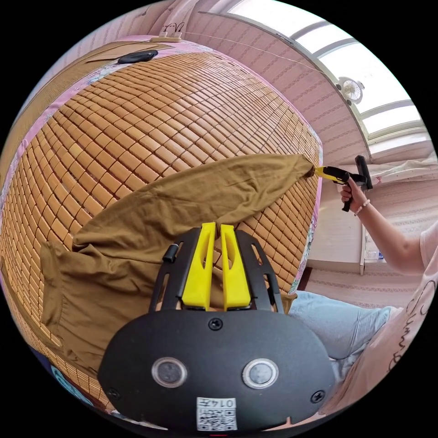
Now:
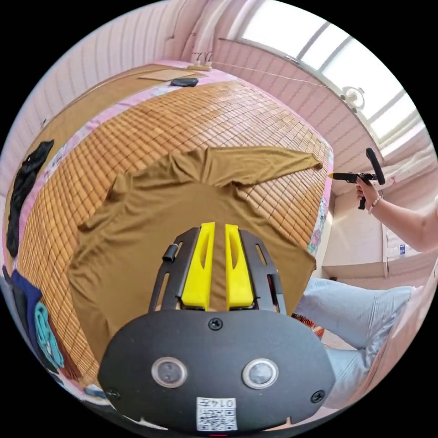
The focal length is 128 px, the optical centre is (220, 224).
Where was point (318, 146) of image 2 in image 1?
[309, 141]
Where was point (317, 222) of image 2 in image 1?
[304, 254]
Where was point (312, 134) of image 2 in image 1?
[303, 125]
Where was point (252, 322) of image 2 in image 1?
on the gripper
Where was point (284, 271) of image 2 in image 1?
hidden
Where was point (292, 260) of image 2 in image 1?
hidden
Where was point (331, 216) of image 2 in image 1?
hidden
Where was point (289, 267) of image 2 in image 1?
hidden
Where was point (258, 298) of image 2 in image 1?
on the gripper
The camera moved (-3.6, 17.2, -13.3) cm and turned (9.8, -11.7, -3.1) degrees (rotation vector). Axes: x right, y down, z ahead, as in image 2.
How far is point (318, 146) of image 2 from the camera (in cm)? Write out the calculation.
In image 1: (309, 141)
Lens distortion: too large to triangulate
Depth ≈ 58.8 cm
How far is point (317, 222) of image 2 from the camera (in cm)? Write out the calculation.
In image 1: (304, 254)
Lens distortion: too large to triangulate
Depth ≈ 40.4 cm
